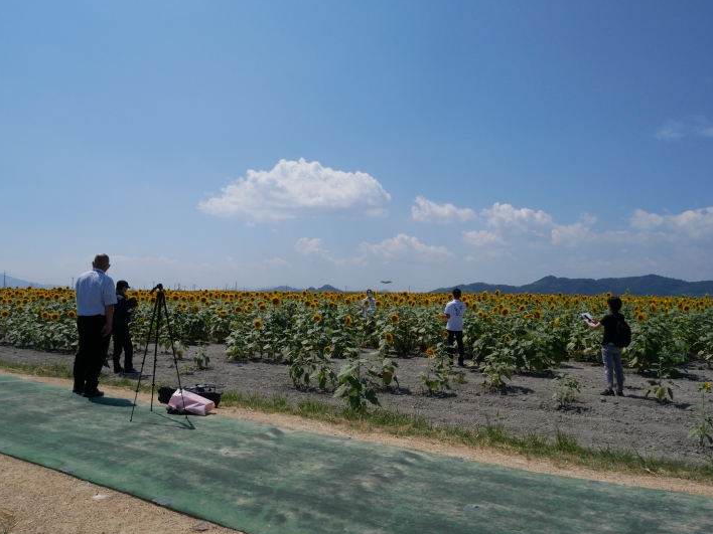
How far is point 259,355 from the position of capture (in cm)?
1335

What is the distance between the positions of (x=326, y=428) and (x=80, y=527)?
3165mm

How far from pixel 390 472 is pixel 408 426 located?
1935 millimetres

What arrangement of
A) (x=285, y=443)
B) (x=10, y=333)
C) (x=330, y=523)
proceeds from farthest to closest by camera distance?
(x=10, y=333) → (x=285, y=443) → (x=330, y=523)

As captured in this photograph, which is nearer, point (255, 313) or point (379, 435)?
point (379, 435)

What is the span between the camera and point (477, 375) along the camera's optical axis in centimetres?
1084

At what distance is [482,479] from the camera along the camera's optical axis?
465 centimetres

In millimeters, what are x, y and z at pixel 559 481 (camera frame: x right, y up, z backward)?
(1727, -1828, -4724)

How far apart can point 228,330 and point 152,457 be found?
10.7 metres

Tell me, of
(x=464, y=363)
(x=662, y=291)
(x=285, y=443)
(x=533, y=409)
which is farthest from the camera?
(x=662, y=291)

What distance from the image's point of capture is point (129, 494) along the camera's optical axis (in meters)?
4.16

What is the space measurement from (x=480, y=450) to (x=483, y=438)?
0.37m

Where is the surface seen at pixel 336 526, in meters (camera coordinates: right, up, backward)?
(-0.13, -1.70, -3.63)

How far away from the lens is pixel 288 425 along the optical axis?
21.4 feet

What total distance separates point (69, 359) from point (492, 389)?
923 centimetres

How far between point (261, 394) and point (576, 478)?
16.9 feet

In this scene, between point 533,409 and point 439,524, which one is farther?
point 533,409

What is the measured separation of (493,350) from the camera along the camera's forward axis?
10.5 metres

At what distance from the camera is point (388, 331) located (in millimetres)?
12196

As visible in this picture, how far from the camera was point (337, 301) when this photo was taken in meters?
17.1

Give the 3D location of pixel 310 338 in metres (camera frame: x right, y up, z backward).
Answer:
(-0.89, -1.39, -10.73)

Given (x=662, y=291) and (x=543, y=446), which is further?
(x=662, y=291)

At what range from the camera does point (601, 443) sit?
251 inches
